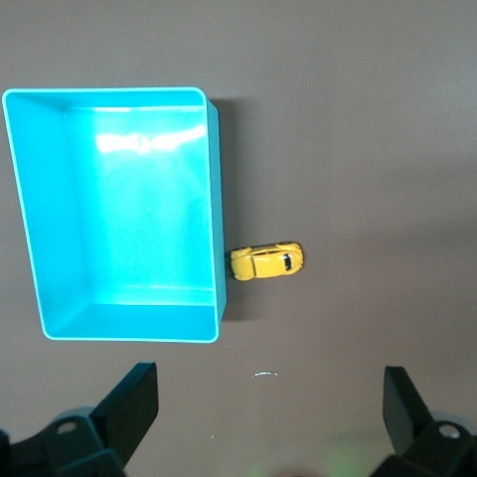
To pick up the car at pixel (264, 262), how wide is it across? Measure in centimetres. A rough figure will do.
5 centimetres.
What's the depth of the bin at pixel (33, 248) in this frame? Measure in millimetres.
493 millimetres.
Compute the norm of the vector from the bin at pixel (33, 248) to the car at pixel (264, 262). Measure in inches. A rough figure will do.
12 inches.
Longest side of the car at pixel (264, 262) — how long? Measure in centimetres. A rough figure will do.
11 centimetres.
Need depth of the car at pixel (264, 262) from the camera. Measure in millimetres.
556 millimetres.
